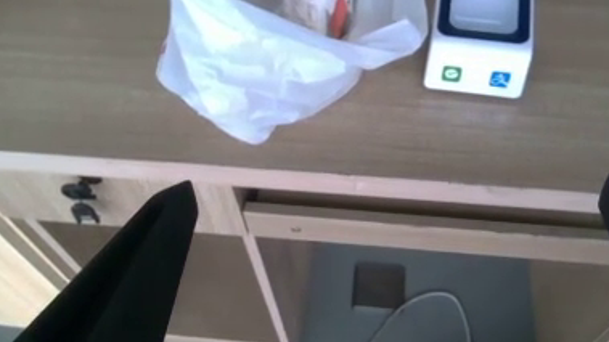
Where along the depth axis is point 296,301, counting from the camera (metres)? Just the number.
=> 0.930
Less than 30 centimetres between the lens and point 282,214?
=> no
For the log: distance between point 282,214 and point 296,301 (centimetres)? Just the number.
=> 43.6
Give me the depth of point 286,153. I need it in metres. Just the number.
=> 0.461
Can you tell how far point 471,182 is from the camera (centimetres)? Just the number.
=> 42.9
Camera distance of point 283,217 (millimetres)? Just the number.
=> 539
